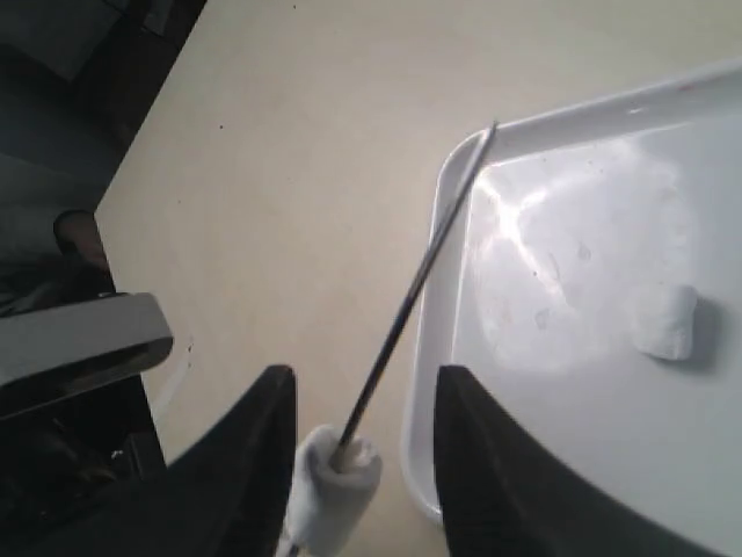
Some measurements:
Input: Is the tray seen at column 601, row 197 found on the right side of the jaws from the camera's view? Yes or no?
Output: Yes
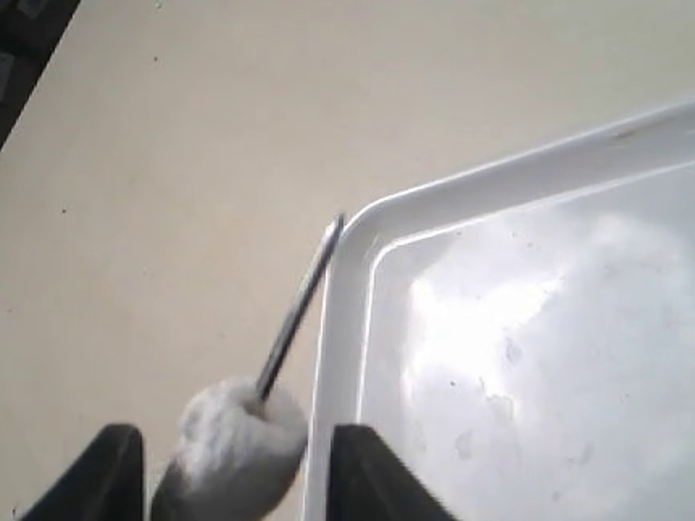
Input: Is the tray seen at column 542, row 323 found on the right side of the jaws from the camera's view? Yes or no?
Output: Yes
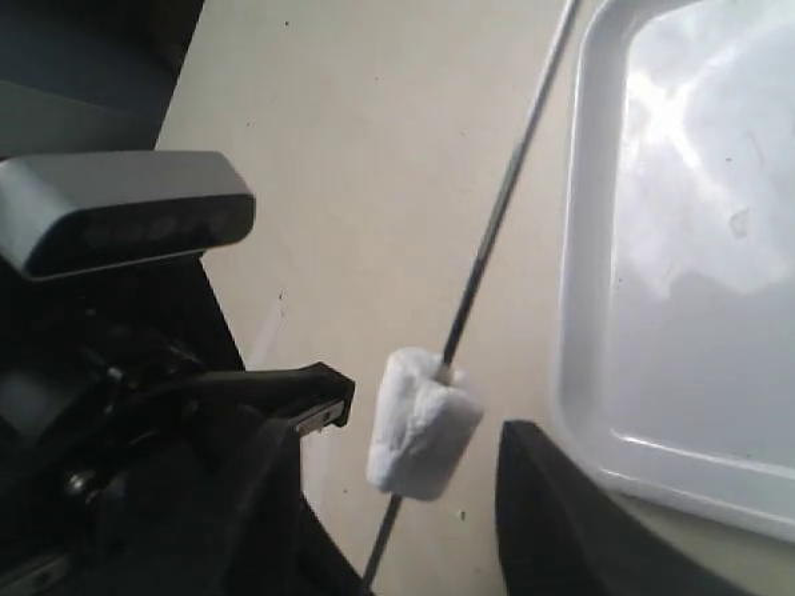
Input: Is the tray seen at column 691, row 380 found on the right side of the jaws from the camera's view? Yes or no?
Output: Yes
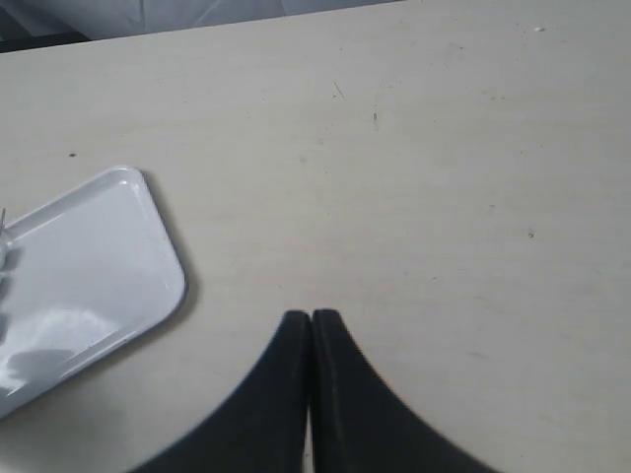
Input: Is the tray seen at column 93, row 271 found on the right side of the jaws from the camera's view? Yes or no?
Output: No
